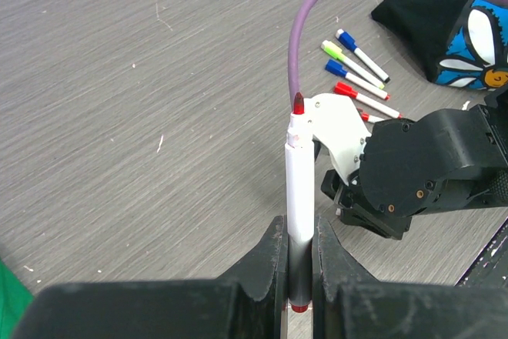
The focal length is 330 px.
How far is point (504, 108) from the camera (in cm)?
21.5
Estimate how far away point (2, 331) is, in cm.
3.1
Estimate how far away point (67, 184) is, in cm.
37.1
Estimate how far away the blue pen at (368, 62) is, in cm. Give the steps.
Physical span ~ 11.2 cm
Endpoints: (337, 31), (388, 82)
Span in pixels = sqrt((388 - 337)**2 + (82 - 31)**2) = 72 px
Depth = focal length * physical span / span in pixels = 330 * 11.2 / 72 = 51.3 cm
